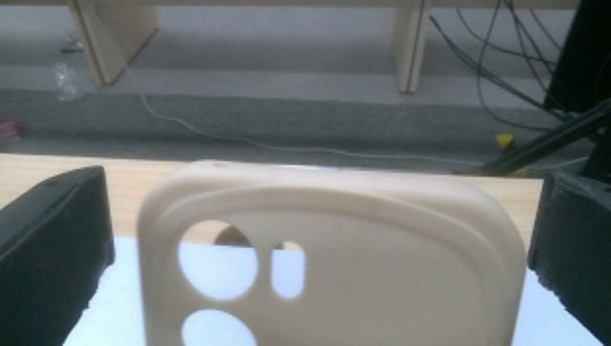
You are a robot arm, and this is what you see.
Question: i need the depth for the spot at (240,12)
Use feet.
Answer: 7.2

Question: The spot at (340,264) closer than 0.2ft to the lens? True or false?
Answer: False

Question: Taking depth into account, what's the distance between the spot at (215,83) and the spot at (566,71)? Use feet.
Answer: 3.9

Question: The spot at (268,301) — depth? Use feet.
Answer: 0.3

